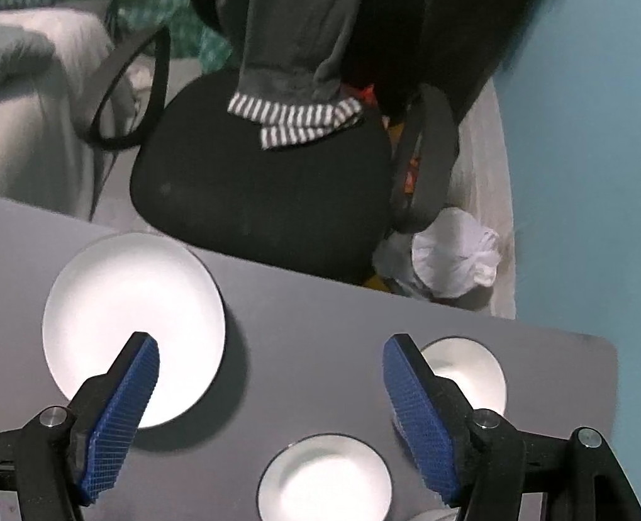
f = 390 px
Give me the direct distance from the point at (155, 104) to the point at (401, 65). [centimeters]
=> About 47.8 cm, straight-line.
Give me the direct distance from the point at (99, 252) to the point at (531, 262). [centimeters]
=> About 72.2 cm, straight-line.
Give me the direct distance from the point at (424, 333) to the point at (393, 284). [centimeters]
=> About 50.5 cm, straight-line.
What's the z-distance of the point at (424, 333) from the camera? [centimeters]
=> It's 38.0 cm away.
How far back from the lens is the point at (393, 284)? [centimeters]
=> Roughly 88.2 cm.
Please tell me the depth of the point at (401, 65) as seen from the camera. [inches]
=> Looks like 24.9 in.
